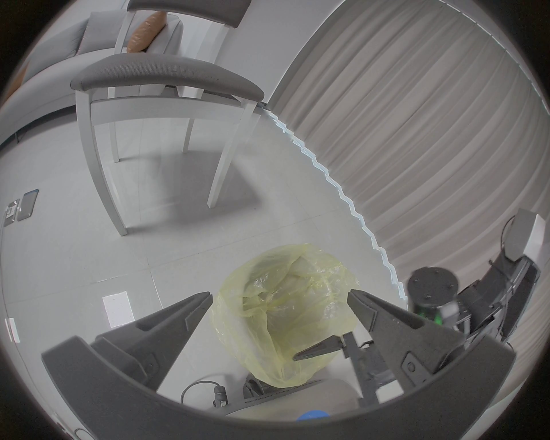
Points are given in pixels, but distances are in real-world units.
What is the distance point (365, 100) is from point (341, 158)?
60.8 centimetres

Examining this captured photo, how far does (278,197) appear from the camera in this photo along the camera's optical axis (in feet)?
2.674

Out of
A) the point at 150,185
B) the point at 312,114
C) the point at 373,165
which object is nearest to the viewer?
the point at 150,185

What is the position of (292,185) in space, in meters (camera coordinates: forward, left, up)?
(0.975, -0.111, 0.237)

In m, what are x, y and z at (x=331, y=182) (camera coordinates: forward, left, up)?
(1.399, -0.549, 0.377)

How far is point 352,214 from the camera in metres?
1.280

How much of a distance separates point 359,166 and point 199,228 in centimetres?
136.6

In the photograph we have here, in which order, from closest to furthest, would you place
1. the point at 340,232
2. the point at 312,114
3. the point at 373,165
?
the point at 340,232
the point at 373,165
the point at 312,114

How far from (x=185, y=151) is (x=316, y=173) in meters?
1.106

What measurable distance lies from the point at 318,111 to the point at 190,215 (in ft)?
5.169

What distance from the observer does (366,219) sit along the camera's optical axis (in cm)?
125.0

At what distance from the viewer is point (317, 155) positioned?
4.787ft

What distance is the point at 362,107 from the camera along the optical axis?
1004mm

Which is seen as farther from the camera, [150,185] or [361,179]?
[361,179]

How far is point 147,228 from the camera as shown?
1.269 feet

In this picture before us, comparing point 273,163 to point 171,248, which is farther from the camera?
point 273,163

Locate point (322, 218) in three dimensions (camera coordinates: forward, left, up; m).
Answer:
(0.941, -0.302, 0.013)

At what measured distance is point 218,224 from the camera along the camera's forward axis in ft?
1.764

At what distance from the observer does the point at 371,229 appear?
4.051 feet

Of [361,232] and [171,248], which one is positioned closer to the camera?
[171,248]

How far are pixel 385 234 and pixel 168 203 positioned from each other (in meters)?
1.526

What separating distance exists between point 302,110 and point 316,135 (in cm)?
36.0

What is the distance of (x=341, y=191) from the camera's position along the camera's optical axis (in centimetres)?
137.2
